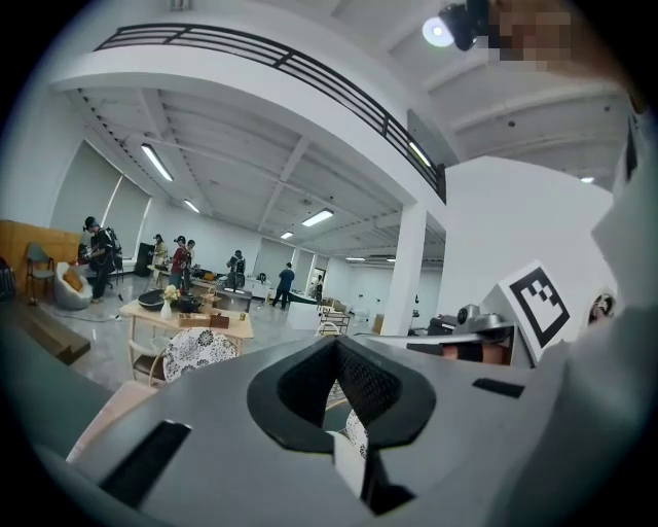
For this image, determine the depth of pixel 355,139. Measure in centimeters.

107.2 centimeters

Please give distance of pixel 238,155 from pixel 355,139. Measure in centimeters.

157.0 centimeters

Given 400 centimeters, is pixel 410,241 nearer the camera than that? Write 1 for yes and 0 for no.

1

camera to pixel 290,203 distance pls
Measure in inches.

112.5 inches

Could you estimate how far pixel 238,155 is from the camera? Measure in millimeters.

1621 millimeters

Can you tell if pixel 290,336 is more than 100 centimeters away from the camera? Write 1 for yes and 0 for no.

1

